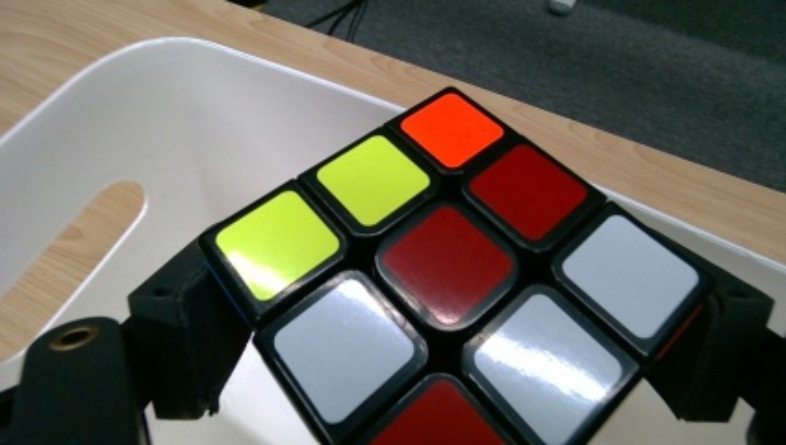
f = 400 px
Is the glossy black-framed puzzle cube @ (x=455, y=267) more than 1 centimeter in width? Yes
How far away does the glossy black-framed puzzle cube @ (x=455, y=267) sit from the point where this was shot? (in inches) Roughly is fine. 3 inches
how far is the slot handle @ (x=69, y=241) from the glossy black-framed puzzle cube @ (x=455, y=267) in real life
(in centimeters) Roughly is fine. 31 centimeters
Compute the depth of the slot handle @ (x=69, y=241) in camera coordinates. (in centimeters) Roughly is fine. 28 centimeters
